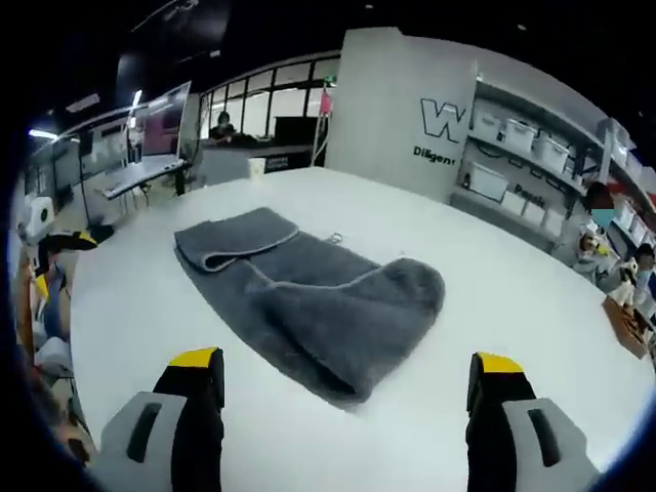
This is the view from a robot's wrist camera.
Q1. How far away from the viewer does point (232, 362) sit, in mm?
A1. 172mm

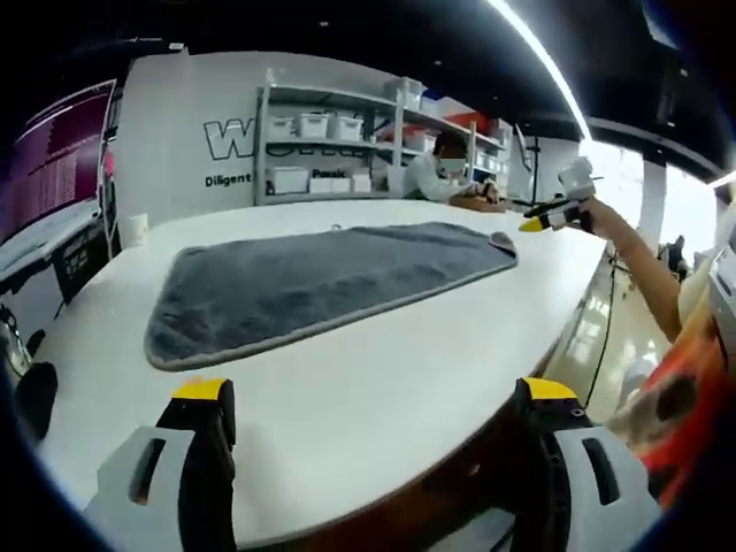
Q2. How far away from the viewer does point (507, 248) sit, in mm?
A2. 470mm

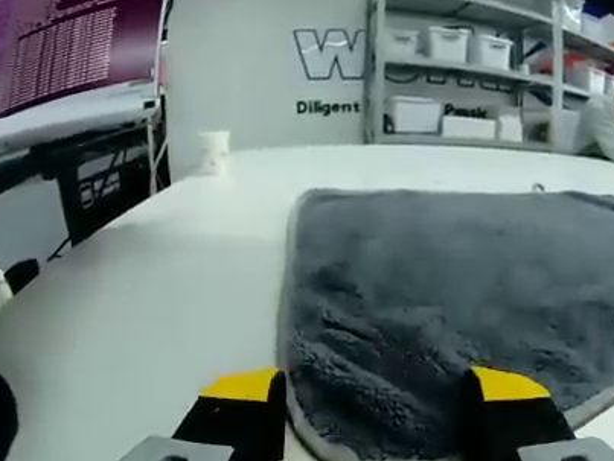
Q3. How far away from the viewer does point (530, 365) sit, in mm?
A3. 107mm

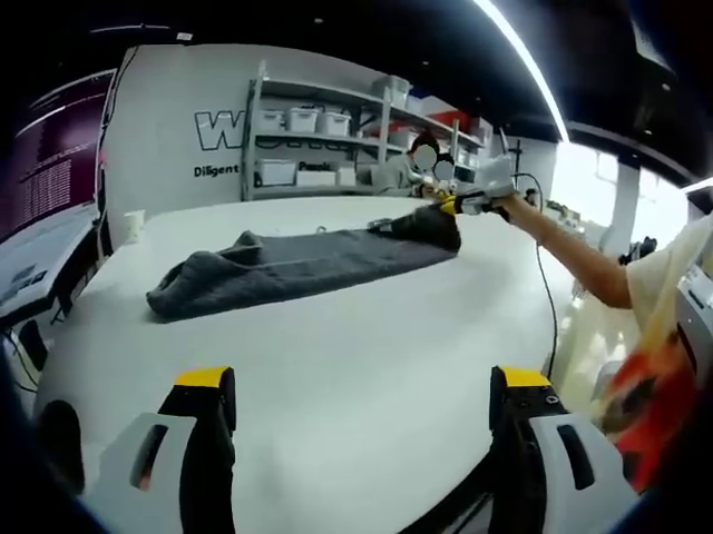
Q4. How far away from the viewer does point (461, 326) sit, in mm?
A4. 269mm

